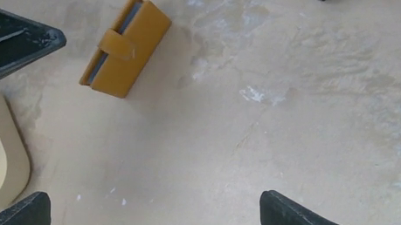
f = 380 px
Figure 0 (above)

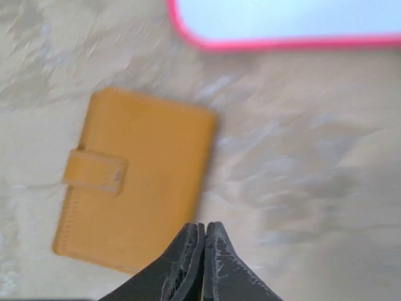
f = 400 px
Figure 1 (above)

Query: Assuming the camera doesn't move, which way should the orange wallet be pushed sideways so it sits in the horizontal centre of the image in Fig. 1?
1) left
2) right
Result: 2) right
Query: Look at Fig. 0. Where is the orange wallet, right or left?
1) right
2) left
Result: 2) left
